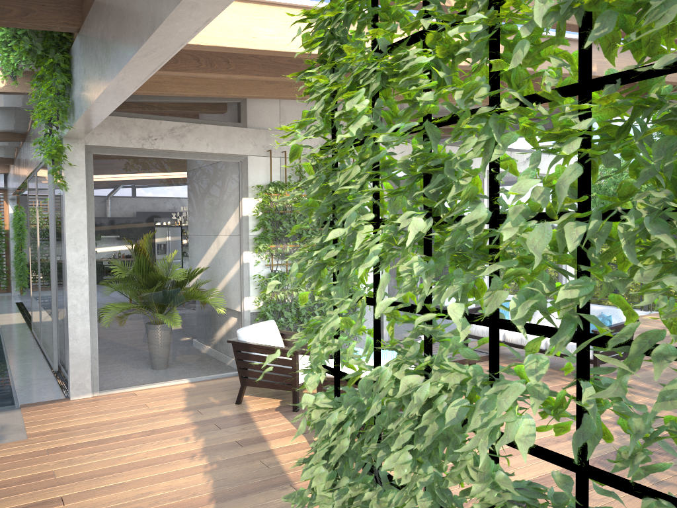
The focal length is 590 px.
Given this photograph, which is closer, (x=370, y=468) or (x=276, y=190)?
(x=370, y=468)

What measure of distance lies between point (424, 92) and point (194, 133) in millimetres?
5803

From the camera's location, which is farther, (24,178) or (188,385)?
(24,178)

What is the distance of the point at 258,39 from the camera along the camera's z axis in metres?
4.68

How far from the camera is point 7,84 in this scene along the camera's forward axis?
6.84m

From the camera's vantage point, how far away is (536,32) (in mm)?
1051

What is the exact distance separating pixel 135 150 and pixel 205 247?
1324mm

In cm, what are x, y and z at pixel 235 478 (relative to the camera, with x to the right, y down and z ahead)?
(-72, 158, 412)

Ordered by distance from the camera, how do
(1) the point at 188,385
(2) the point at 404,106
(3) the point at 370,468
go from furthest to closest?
(2) the point at 404,106, (1) the point at 188,385, (3) the point at 370,468

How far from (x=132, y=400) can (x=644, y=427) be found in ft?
19.6

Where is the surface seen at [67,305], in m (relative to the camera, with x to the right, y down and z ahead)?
(-2.80, 0.54, 6.06)

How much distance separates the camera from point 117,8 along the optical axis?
11.7ft

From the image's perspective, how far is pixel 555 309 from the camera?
107 cm

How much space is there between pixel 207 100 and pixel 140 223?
5.34 ft

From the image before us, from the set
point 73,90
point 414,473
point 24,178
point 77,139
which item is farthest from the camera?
point 24,178

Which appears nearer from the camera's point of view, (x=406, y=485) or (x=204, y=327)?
(x=406, y=485)

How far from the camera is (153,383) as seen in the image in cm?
660

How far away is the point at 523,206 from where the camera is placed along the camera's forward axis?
0.98 metres

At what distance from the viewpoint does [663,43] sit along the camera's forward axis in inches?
38.1

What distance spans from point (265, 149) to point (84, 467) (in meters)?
4.14

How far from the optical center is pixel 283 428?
5.16 m

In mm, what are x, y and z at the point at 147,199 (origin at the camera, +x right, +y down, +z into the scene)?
(-2115, -605, 6501)

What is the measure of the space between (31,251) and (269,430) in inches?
281
